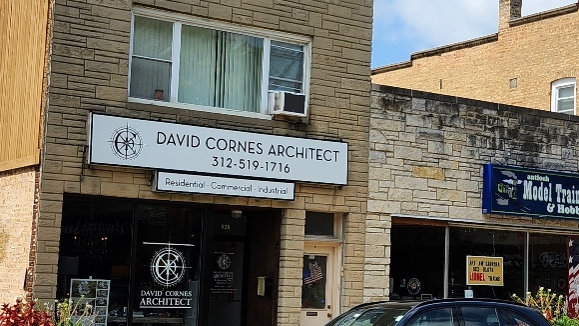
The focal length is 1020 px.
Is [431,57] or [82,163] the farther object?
[431,57]

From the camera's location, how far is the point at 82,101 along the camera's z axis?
1478cm

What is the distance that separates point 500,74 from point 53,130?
49.9 ft

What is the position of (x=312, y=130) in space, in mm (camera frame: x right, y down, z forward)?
(384, -530, 16635)

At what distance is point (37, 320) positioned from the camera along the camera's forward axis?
44.6 feet

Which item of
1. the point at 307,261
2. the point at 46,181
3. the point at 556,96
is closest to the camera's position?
the point at 46,181

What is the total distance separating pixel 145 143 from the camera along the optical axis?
14994 mm

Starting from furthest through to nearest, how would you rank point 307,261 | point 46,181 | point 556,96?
point 556,96, point 307,261, point 46,181

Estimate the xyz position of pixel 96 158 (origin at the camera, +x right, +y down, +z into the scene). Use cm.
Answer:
(-275, -6, 1466)

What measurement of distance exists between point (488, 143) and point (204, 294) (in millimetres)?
6115

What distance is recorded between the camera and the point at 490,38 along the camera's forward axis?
27230 mm

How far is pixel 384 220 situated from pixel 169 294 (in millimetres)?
4027

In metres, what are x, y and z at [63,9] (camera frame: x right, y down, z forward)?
(-3.25, -2.21, 14.79)

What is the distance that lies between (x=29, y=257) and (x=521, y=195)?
908cm

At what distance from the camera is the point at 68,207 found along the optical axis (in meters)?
14.8

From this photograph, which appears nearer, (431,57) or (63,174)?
(63,174)

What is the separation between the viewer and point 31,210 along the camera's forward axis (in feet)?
48.0

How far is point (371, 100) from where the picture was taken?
17.4 meters

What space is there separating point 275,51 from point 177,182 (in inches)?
118

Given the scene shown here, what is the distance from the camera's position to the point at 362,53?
1737cm

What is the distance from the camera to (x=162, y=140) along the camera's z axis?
15.1 meters

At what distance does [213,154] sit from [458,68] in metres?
14.2
